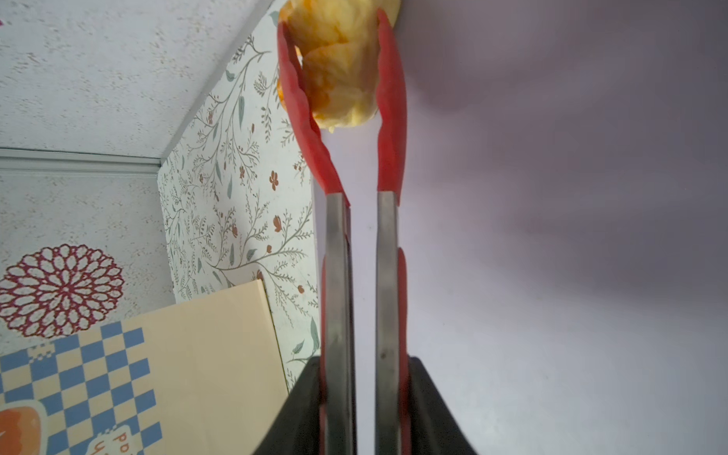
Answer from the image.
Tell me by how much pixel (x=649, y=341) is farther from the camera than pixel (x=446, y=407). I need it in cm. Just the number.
2.1
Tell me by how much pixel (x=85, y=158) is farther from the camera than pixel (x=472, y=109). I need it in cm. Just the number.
42.5
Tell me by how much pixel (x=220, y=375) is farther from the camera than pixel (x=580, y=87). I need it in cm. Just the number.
14.5
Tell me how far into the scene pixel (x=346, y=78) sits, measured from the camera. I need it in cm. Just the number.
11.3
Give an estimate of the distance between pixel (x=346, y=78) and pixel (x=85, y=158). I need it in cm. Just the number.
72.3
